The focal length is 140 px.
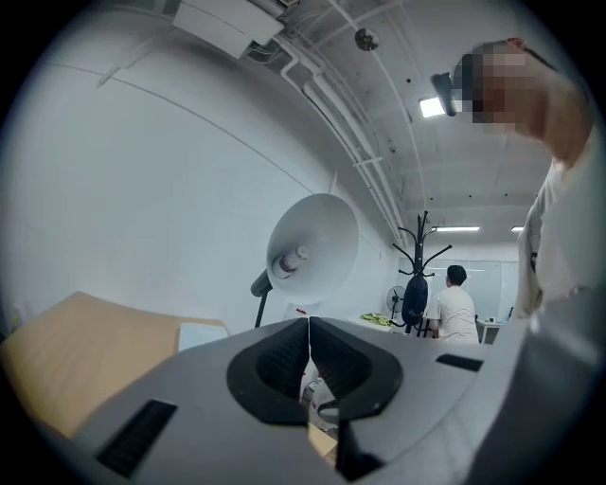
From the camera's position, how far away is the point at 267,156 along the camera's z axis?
1.183 metres

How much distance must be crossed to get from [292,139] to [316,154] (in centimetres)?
41.4

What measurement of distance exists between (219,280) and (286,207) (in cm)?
86.3

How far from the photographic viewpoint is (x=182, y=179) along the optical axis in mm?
723

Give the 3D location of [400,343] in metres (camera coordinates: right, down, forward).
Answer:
(0.055, 0.057, 0.063)

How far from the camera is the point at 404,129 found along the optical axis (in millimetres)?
1769

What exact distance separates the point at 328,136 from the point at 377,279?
10.730ft

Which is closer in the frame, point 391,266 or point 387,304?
point 387,304

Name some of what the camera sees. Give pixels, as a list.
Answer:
- person [459,306]

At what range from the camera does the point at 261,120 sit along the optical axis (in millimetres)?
1112

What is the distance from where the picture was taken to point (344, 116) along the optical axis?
111.7 cm

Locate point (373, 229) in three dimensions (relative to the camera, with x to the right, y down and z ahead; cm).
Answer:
(156.0, -31.7, 303.2)

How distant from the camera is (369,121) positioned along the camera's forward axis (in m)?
1.569

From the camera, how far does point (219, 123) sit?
84.4 centimetres

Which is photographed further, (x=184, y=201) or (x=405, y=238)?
(x=405, y=238)

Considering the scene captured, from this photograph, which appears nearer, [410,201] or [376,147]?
[376,147]

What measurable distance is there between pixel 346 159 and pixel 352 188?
0.512 meters

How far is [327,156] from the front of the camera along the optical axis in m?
1.829
